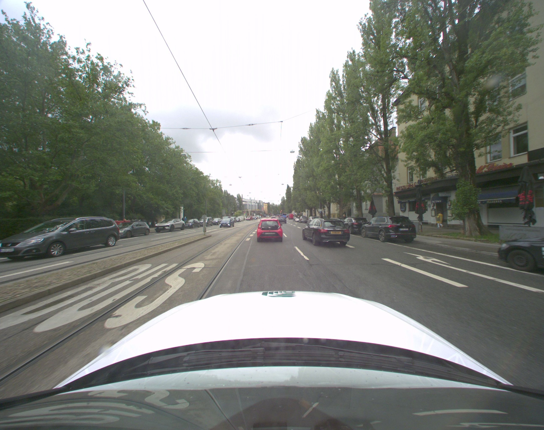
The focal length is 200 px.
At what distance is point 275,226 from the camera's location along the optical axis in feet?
40.1

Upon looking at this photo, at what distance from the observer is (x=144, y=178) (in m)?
33.6

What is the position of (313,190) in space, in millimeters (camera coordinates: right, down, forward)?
(10365, -6386, 56326)

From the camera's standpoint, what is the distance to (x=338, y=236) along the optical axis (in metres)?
9.77

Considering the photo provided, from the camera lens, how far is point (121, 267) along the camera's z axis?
6309 millimetres

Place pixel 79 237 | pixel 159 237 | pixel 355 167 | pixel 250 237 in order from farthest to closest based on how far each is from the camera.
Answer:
pixel 355 167
pixel 159 237
pixel 250 237
pixel 79 237

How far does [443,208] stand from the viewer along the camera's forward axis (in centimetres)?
2153

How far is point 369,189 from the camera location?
20.5 metres

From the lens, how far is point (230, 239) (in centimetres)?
1398

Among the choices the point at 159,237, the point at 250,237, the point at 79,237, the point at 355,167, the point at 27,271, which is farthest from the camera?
the point at 355,167

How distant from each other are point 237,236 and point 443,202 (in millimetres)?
21767

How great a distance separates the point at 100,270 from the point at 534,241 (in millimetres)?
11899

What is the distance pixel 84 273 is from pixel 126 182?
20.6 m

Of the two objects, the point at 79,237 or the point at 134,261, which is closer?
the point at 134,261

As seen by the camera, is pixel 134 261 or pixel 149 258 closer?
pixel 134 261

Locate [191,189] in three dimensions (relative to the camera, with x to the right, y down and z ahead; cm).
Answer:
(-1999, -555, 4805)

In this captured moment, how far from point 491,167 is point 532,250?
50.9 feet

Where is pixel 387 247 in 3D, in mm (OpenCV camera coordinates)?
(5745, 1698, 10457)

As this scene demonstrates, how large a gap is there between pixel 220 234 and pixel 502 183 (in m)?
23.6

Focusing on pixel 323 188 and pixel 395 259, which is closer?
pixel 395 259

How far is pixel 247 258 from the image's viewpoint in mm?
7552

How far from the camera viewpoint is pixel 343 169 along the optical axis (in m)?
32.1

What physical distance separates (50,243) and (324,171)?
29466mm
